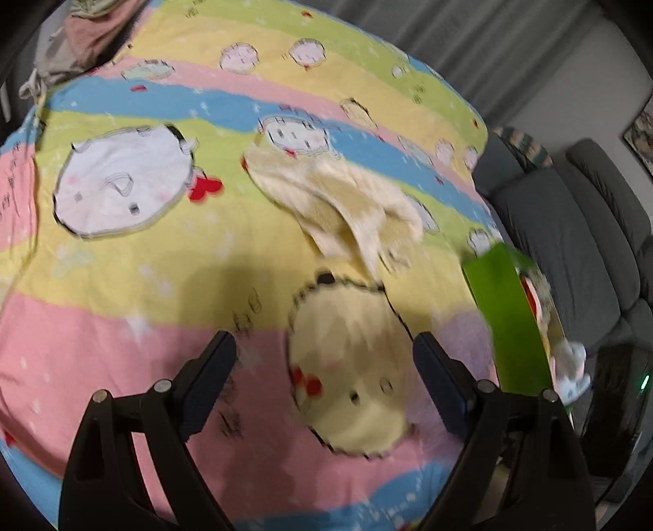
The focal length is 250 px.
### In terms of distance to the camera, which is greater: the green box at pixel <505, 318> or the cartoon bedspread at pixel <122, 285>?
the green box

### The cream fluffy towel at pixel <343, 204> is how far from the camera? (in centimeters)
18.7 centimeters

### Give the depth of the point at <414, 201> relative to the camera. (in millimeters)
359 millimeters

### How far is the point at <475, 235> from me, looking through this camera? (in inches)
16.6 inches

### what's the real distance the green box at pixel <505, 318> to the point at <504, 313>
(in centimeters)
0.7 centimeters

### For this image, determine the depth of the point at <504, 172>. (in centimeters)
74.3 centimeters

